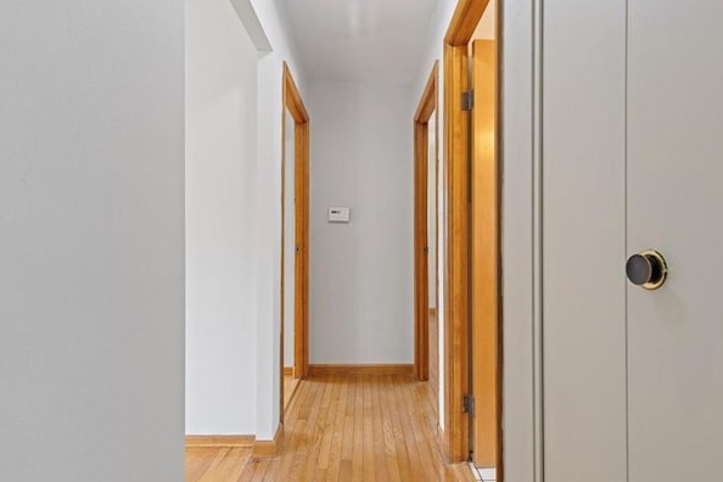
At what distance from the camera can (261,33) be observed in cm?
241

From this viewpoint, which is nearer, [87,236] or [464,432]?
[87,236]

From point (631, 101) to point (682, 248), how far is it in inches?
11.3

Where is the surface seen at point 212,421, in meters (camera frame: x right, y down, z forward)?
(-0.79, 0.96, 2.71)

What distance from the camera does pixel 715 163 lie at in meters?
0.68

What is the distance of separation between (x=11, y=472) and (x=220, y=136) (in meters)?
2.22

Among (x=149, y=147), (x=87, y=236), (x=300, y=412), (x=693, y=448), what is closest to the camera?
(x=693, y=448)

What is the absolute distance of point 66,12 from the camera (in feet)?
2.61

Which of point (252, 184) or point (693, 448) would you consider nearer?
point (693, 448)

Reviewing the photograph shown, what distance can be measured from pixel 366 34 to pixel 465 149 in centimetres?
137

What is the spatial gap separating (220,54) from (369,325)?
8.03 feet

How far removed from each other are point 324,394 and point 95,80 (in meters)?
3.13

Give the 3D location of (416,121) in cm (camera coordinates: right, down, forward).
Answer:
(44, -95, 404)

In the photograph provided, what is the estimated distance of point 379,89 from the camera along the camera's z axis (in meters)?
4.34

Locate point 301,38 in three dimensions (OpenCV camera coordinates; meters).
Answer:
(-0.41, -1.38, 3.48)

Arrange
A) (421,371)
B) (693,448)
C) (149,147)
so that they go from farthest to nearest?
(421,371) → (149,147) → (693,448)

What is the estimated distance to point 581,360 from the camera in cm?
107

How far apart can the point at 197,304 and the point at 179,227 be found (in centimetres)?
150

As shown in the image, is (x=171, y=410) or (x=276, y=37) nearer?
(x=171, y=410)

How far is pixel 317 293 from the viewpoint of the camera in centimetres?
428

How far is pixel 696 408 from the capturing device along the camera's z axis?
2.36 ft

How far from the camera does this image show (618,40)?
0.92 m

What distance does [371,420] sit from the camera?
3112mm
